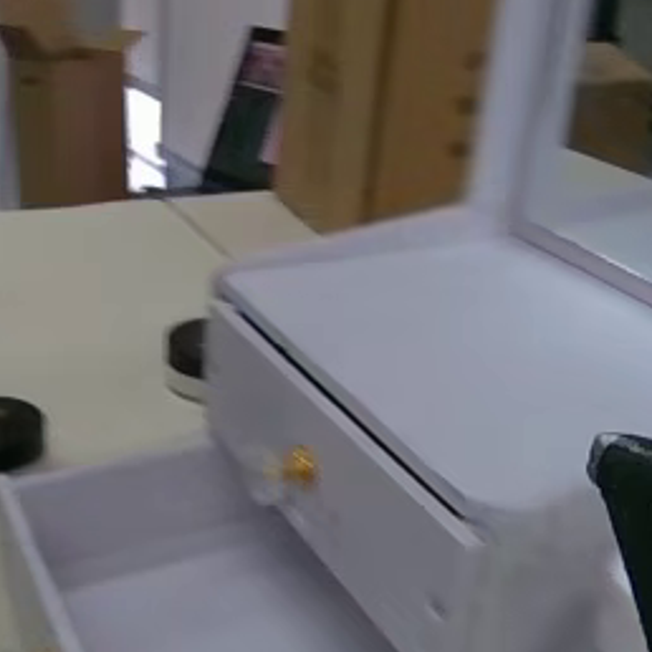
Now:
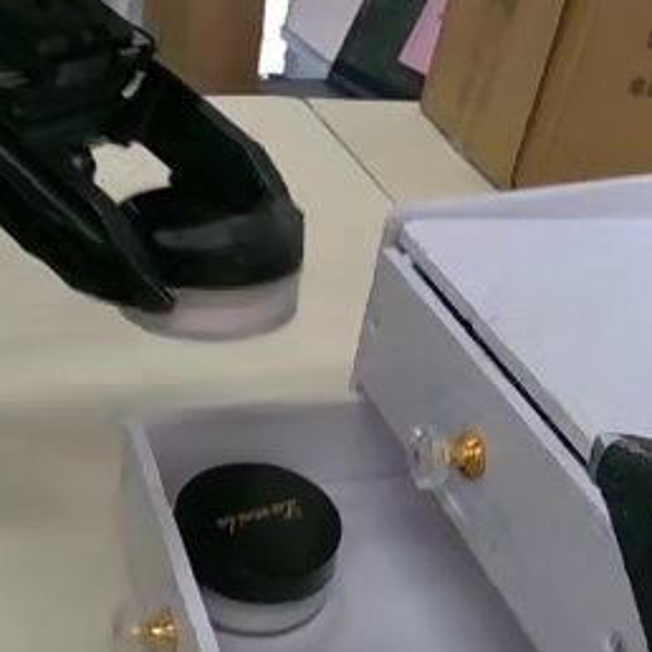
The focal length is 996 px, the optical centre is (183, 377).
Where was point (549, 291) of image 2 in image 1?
[357, 315]
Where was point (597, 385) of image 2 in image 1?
[397, 383]
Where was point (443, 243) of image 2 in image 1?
[263, 289]
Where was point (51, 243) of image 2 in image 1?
moved
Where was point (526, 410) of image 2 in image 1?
[340, 415]
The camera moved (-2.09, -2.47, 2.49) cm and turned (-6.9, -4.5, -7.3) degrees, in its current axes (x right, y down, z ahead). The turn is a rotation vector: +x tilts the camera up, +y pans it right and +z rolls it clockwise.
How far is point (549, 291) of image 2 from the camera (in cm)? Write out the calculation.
Same point in image 1: (357, 315)
Lens distortion: small
Corrected for the turn = (357, 315) rotated by (6.9, 4.5, 7.3) degrees = (456, 220)
Disparity in x = 456 - 549 = -93 px
Pixels from centre = 456 - 183 = 273 px
Depth = (focal length * move right - pixels from centre * move ahead) / disparity = (996 * (-2.09) - 273 * 2.49) / (-93) = (-2081.64 - 679.77) / (-93) = -2761.41 / (-93) = 29.7 cm
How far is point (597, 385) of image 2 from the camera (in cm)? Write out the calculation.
Same point in image 1: (397, 383)
Lens distortion: small
Corrected for the turn = (397, 383) rotated by (6.9, 4.5, 7.3) degrees = (487, 295)
Disparity in x = 487 - 597 = -110 px
Pixels from centre = 487 - 183 = 304 px
Depth = (focal length * move right - pixels from centre * move ahead) / disparity = (996 * (-2.09) - 304 * 2.49) / (-110) = (-2081.64 - 756.96) / (-110) = -2838.6 / (-110) = 25.8 cm
